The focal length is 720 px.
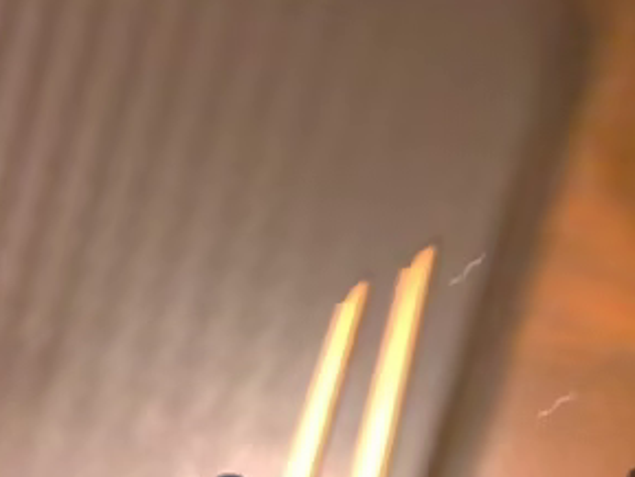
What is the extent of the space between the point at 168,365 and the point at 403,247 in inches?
3.79

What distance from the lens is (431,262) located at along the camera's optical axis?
0.24m

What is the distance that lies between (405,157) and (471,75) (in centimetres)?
3.6

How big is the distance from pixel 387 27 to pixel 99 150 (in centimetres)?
11.4

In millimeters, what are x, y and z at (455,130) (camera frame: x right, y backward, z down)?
(48, -243, -37)

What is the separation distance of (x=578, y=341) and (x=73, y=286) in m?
0.18

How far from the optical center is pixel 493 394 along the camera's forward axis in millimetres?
238

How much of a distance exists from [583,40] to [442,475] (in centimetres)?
15.7

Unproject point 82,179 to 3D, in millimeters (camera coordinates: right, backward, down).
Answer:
(-84, -277, -21)

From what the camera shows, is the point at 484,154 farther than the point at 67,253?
No

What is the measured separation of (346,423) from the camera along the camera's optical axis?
25.0 centimetres

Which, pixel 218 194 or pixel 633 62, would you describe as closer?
pixel 633 62

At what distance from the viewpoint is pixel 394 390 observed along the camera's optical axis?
0.25 metres

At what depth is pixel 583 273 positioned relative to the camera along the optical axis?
23.2 centimetres

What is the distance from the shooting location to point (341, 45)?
0.834ft

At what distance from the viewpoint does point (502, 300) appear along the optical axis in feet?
0.78

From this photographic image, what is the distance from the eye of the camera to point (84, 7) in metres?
0.28

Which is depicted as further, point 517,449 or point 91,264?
point 91,264

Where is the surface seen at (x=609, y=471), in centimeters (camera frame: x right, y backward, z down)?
(10.0, -22.8, 7.9)

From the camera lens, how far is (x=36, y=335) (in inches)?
11.03

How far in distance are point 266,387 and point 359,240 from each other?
62 millimetres
